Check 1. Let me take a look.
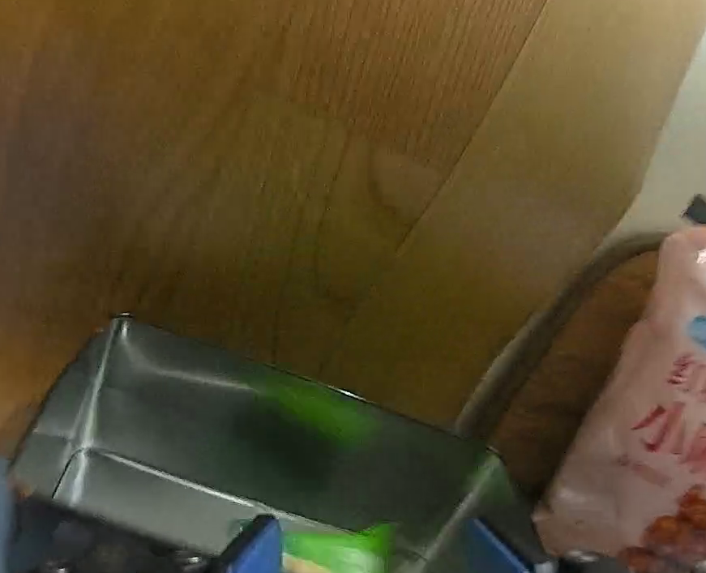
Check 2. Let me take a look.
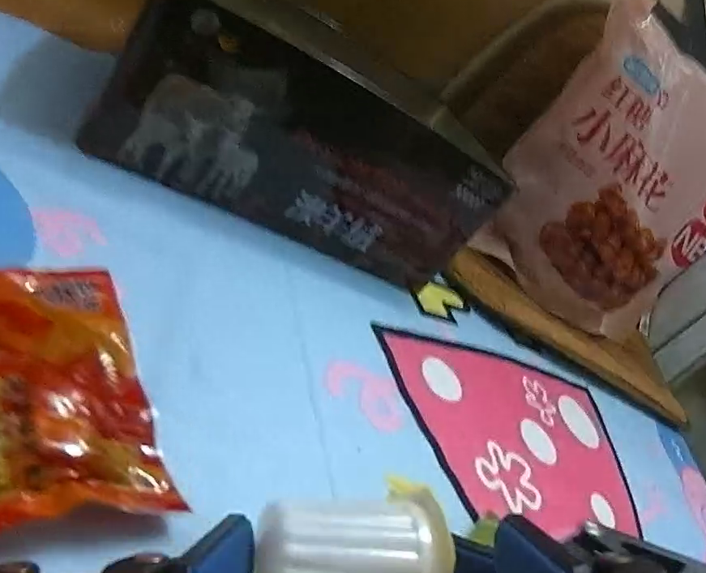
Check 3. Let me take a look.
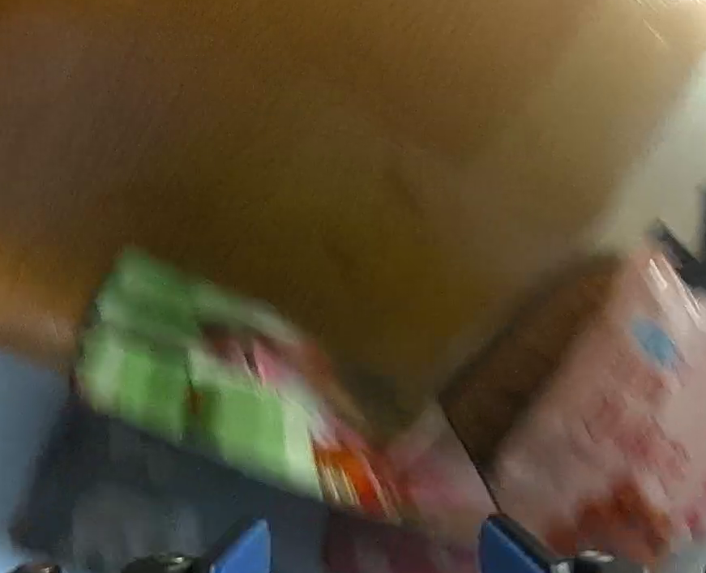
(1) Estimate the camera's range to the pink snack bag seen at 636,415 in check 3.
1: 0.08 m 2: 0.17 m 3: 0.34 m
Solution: 3
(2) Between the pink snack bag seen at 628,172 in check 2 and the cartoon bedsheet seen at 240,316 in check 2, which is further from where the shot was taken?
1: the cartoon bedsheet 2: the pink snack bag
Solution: 2
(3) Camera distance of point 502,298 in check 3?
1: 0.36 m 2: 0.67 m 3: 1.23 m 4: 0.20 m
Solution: 1
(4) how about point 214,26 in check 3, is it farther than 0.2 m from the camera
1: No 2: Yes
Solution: 2
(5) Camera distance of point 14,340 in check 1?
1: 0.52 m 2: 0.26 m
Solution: 2
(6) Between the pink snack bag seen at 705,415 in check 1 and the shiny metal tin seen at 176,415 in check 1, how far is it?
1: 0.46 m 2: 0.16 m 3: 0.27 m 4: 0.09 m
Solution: 3
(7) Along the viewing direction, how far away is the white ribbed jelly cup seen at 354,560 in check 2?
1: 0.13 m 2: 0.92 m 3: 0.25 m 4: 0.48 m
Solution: 1
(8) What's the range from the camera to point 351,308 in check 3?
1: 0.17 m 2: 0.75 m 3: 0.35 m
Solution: 3
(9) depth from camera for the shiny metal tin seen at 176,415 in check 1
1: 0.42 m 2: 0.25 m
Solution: 2
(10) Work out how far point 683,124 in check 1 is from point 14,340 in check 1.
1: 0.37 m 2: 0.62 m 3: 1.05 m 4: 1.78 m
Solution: 1
